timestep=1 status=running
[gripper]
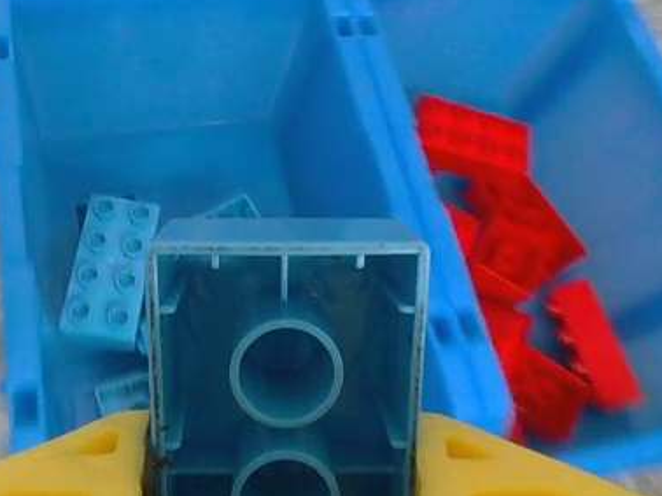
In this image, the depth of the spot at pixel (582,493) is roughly 7.2 centimetres.
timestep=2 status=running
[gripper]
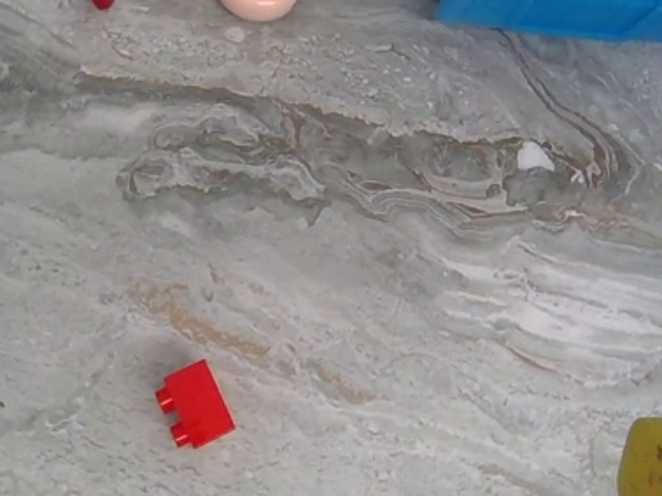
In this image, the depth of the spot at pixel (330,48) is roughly 38.3 centimetres.
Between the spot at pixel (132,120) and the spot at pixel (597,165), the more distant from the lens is the spot at pixel (597,165).
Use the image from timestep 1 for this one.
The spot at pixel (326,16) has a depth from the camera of 29.3 centimetres.
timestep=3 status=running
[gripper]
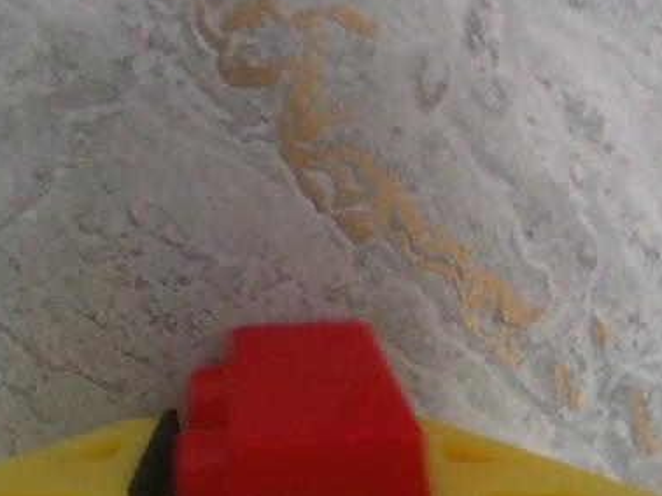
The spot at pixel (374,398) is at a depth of 7.3 centimetres.
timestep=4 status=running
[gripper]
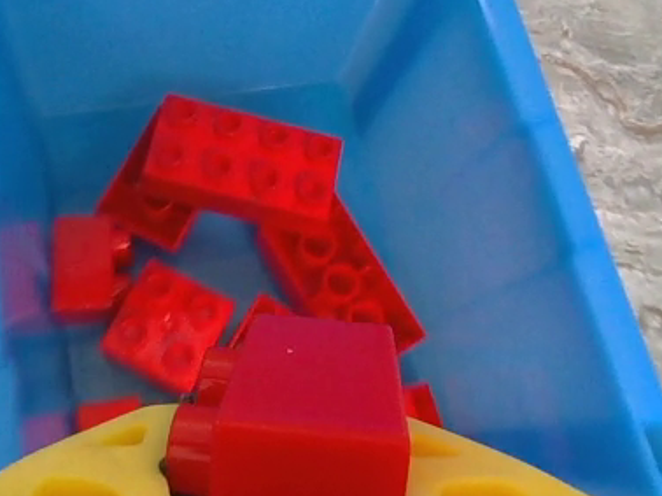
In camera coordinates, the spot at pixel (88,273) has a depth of 21.8 centimetres.
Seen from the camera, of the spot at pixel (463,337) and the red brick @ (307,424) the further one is the spot at pixel (463,337).
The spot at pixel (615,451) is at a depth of 16.9 centimetres.
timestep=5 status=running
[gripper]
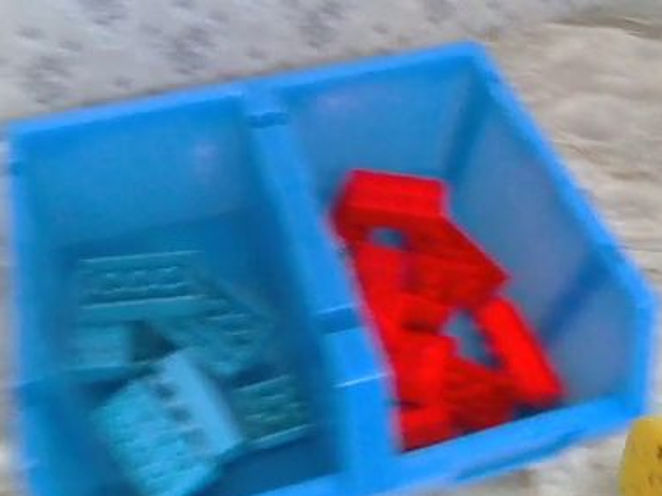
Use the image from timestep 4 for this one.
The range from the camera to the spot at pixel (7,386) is 13.4 centimetres.
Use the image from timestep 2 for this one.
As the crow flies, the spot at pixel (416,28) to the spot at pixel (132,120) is 17.3 centimetres.
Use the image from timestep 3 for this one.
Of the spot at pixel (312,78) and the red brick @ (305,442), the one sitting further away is the spot at pixel (312,78).
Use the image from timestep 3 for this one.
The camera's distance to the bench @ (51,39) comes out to 8.1 centimetres.
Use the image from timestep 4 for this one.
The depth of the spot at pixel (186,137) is 22.4 centimetres.
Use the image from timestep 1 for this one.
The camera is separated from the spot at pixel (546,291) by 39.2 centimetres.
